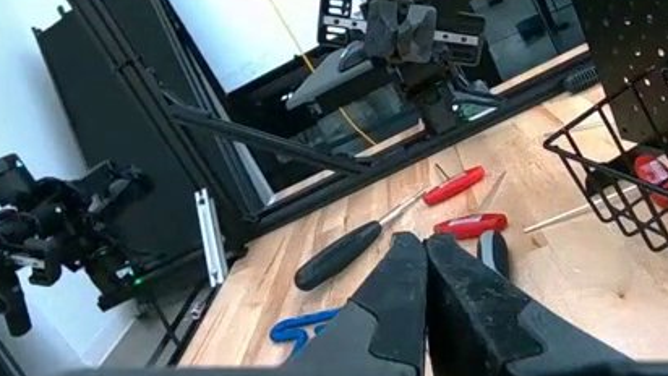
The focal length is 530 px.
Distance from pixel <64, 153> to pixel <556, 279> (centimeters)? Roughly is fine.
316 centimeters

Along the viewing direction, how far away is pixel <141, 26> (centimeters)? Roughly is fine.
279 centimeters

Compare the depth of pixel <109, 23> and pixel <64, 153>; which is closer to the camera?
pixel <109, 23>

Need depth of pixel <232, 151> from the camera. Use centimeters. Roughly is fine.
314 centimeters

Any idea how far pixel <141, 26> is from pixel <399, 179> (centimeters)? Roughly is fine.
247 centimeters

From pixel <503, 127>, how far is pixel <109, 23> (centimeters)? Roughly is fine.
56 centimeters

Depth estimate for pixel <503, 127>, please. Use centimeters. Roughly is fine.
71 centimeters

